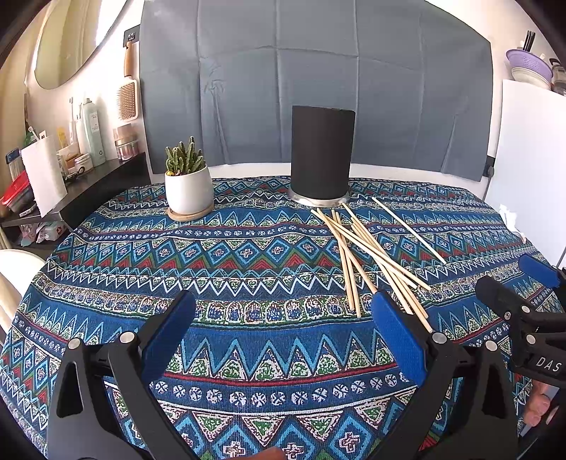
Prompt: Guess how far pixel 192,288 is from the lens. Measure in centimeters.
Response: Depth: 20.6 cm.

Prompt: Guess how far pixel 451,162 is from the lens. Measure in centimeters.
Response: Depth: 55.1 cm.

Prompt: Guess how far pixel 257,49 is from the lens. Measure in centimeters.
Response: Depth: 39.1 cm.

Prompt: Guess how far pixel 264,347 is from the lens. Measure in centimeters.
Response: Depth: 15.6 cm.

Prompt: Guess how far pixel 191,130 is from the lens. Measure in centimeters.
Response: Depth: 50.0 cm.

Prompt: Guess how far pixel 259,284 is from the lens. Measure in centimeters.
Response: Depth: 21.6 cm.

